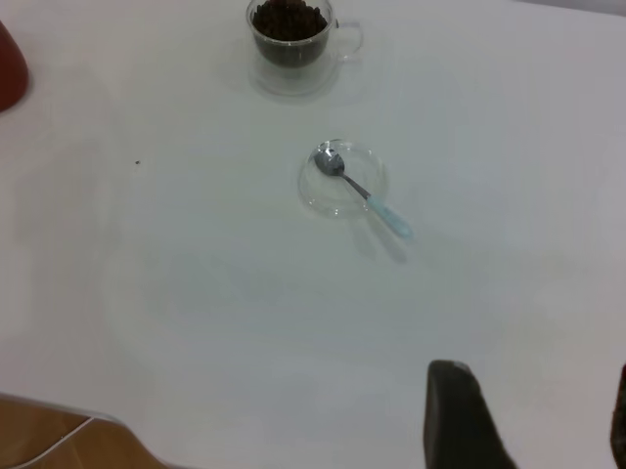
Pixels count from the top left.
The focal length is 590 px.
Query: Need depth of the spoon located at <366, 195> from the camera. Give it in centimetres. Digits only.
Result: 56.2
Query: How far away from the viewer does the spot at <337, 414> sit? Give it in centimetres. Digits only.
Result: 45.8
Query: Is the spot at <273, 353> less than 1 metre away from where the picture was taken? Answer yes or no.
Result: yes
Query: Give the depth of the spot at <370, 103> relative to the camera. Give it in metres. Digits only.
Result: 0.625
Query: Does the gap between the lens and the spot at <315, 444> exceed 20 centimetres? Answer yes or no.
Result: yes
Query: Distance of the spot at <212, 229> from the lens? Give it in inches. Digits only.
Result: 21.4
